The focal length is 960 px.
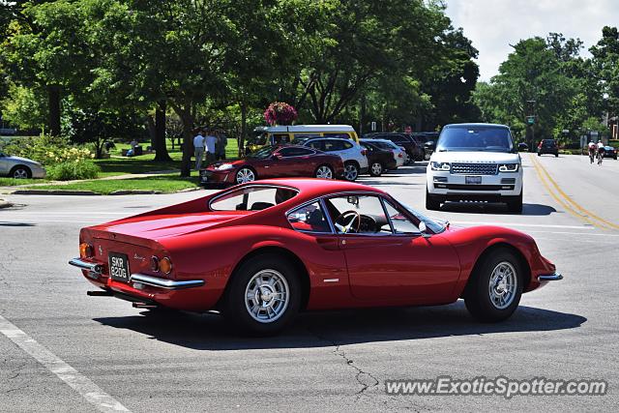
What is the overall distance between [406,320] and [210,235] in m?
2.31

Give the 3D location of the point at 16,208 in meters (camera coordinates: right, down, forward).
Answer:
(-6.81, 0.05, 22.30)

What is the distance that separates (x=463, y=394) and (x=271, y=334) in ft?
6.51

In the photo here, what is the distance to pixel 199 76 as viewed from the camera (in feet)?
114

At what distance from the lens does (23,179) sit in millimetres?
32156

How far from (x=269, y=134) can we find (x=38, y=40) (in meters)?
10.2

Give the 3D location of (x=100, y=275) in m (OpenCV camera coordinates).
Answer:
(-1.78, 0.59, 8.16)

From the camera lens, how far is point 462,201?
2319cm

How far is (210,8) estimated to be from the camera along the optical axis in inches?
1417

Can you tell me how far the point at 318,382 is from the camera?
255 inches

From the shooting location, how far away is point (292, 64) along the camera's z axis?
39.0 metres

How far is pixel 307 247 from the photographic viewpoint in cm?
787

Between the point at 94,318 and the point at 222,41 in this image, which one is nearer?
the point at 94,318

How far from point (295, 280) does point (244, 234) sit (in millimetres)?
582

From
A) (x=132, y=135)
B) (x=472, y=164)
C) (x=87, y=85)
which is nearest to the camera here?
(x=472, y=164)

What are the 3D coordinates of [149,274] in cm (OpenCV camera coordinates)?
(-126, 53, 755)

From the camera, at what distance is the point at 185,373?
661 centimetres

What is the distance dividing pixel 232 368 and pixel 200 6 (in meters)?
30.8

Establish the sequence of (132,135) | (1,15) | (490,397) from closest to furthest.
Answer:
(490,397) → (1,15) → (132,135)

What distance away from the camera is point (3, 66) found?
47.0 meters

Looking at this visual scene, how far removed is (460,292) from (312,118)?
206ft

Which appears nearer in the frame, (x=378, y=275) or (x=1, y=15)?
(x=378, y=275)

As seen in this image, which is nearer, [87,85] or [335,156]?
[335,156]
